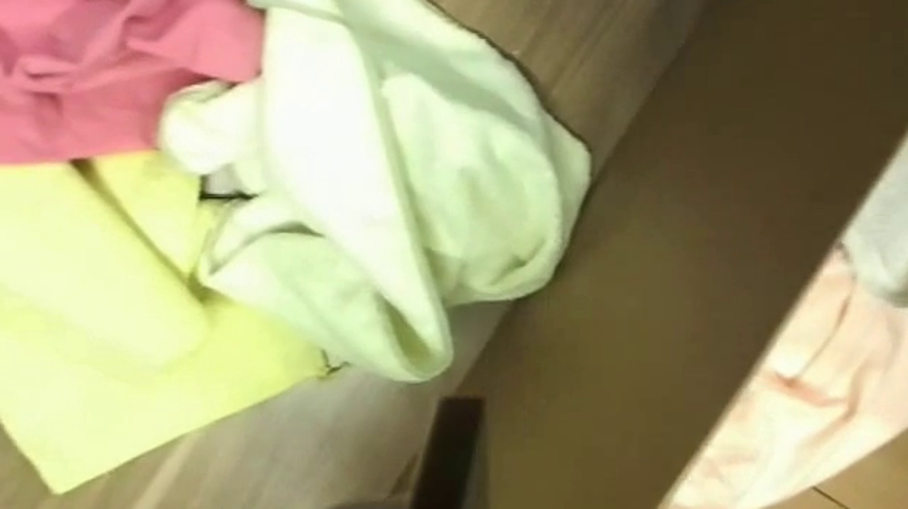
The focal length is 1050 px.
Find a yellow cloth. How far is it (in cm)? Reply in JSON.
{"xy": [112, 354], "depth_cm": 52.2}
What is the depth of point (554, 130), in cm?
54.3
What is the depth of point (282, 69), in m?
0.467
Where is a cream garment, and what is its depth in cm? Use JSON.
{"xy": [393, 145], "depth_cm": 48.8}
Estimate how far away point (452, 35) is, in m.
0.522
